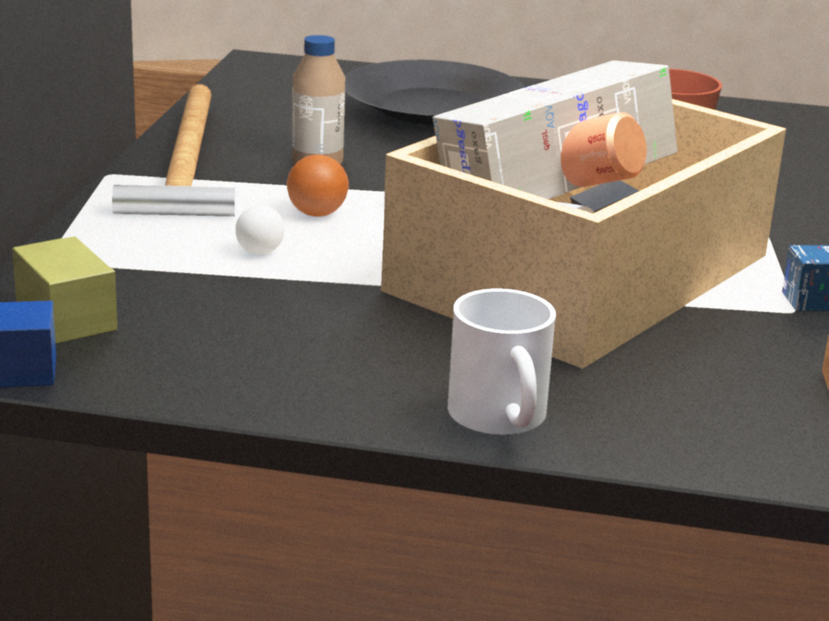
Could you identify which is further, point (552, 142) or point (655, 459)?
point (552, 142)

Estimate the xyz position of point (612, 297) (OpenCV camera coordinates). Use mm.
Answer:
(150, -10, 1170)

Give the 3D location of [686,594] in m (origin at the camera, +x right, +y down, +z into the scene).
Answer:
(0.438, 0.459, 2.482)

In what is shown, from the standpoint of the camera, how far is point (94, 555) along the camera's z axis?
2.02 metres

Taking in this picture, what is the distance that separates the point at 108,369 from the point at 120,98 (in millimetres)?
850

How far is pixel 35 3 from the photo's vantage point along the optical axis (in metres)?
1.62

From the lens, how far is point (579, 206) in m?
1.23

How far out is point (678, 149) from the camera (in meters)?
1.39

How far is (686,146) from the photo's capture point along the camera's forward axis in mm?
1385

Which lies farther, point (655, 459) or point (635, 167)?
point (635, 167)

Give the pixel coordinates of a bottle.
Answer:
(318, 102)

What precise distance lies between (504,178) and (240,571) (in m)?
1.43

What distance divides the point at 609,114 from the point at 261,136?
481 millimetres

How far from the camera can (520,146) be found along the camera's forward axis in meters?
1.21

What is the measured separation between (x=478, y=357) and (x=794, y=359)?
0.29 meters

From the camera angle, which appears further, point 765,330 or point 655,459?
point 765,330

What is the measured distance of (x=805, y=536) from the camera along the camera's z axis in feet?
3.34

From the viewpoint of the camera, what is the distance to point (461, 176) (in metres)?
1.19
